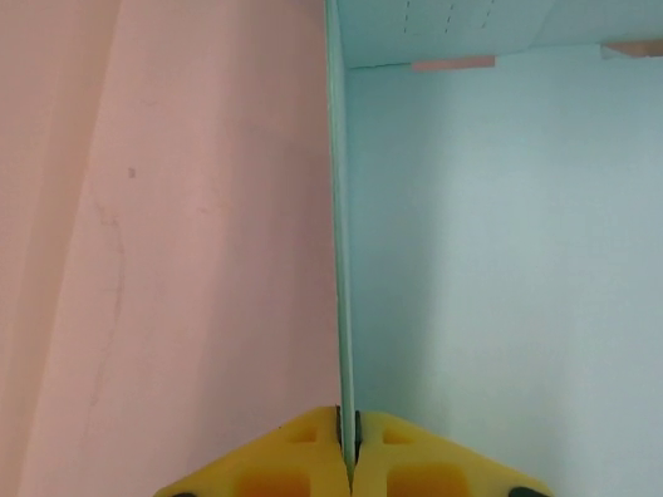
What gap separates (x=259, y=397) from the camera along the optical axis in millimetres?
193

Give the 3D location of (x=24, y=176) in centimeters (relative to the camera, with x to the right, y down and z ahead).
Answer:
(-17.9, -4.2, 29.2)

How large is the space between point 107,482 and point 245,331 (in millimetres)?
116

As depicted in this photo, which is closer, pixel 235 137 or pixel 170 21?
pixel 235 137

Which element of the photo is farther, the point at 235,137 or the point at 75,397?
the point at 75,397

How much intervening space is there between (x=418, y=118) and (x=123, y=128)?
0.725 feet

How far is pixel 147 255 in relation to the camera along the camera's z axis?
254 mm

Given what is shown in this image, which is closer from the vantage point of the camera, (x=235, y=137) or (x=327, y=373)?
(x=327, y=373)

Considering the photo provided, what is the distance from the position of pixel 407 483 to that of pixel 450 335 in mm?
48

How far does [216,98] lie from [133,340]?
127mm

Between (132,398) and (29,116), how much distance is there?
0.18 metres

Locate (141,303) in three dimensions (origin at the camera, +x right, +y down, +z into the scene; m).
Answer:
(-0.095, 0.027, 0.250)

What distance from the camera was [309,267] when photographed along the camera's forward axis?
0.19 metres

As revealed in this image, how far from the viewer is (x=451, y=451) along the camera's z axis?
0.07 meters

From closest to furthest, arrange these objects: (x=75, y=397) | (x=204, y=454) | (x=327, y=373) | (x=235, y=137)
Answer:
(x=327, y=373)
(x=204, y=454)
(x=235, y=137)
(x=75, y=397)

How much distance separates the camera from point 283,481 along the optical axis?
0.236 feet

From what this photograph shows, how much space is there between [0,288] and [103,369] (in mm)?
84

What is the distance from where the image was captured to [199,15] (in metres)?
0.26

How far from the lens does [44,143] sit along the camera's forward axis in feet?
0.98

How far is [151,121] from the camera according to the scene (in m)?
0.27

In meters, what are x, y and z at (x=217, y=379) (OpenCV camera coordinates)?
(-0.048, 0.055, 0.208)

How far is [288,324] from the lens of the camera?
0.19 m

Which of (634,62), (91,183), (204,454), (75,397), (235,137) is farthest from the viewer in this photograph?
(91,183)
